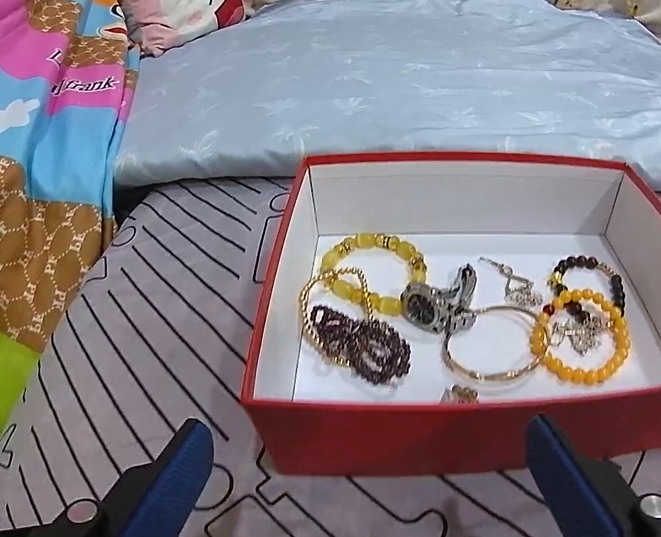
What's farther from the viewpoint: the spot at column 508, row 272 or the spot at column 330, row 531?

the spot at column 508, row 272

Find the distance between the spot at column 25, row 223 and the camera.

335 millimeters

Quick one: depth of the spot at column 50, row 446?

196 millimeters

I'd like to know which is nearer the camera: the spot at column 75, row 268 or the spot at column 608, row 66.

the spot at column 75, row 268

